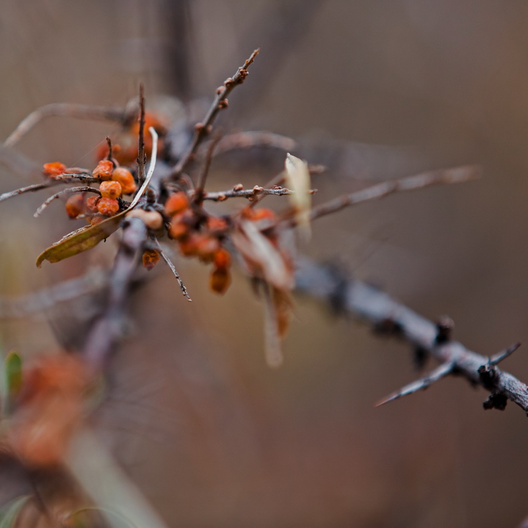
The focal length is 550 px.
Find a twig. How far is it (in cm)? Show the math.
Pixel: (397, 188)
Edge pixels: (291, 220), (479, 168)
Apparent size = √((479 − 291)² + (220 − 168)²) = 195 px
Actual size ≈ 6.1 cm
Depth = focal length × actual size / apparent size = 550 × 6.1 / 195 = 17.2 cm
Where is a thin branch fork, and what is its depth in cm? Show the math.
Pixel: (213, 113)
Edge pixels: (174, 176), (259, 48)
Apparent size = √((259 − 174)² + (176 − 48)²) = 154 px
Actual size ≈ 3.9 cm
Depth = focal length × actual size / apparent size = 550 × 3.9 / 154 = 13.9 cm
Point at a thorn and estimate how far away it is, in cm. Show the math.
Pixel: (420, 383)
Edge pixels: (375, 406), (455, 365)
Apparent size = √((455 − 375)² + (406 − 365)²) = 90 px
Actual size ≈ 2.4 cm
Depth = focal length × actual size / apparent size = 550 × 2.4 / 90 = 14.7 cm
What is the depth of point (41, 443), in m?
0.199
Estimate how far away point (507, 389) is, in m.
0.137
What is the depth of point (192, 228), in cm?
13.4
